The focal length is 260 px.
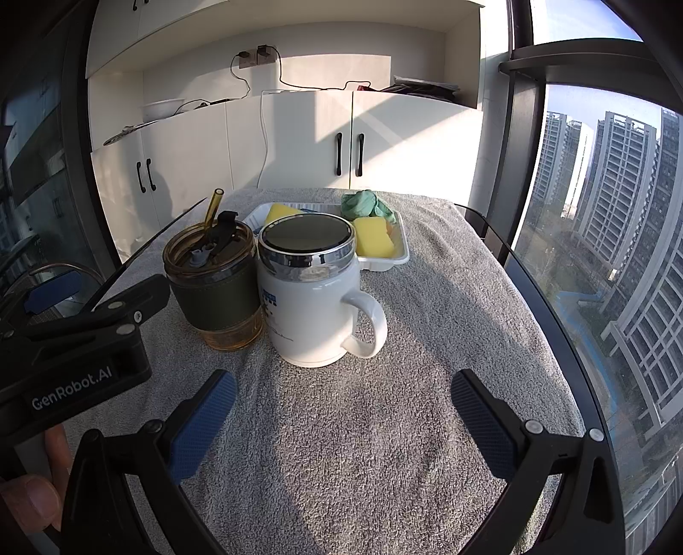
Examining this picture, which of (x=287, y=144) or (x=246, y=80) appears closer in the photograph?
(x=287, y=144)

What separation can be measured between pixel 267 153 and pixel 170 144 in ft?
1.246

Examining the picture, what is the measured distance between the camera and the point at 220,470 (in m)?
0.155

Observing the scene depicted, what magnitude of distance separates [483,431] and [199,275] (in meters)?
0.203

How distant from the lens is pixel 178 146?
653 mm

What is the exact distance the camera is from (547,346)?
254 mm

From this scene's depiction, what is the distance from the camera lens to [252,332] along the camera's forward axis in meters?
0.251

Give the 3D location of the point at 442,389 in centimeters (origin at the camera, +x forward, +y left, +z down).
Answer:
(22.2, -9.3, 8.7)

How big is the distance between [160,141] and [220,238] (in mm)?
835

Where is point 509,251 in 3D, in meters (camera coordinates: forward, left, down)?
(0.454, -0.344, -0.093)

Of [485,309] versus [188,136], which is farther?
[188,136]

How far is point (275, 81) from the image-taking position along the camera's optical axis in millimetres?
819

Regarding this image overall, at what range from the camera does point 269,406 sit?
20.6 centimetres

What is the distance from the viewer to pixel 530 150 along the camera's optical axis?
1.709 ft

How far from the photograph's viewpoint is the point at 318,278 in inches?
7.25

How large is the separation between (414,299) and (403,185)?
53.4cm

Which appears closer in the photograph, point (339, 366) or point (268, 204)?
point (339, 366)

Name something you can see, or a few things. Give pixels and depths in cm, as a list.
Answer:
- crumpled green cloth [363, 204]: 40.0 cm
- white lidded mug [312, 307]: 19.3 cm
- white tray [401, 256]: 33.8 cm
- amber tumbler [214, 294]: 19.4 cm
- grey towel [448, 307]: 31.0 cm
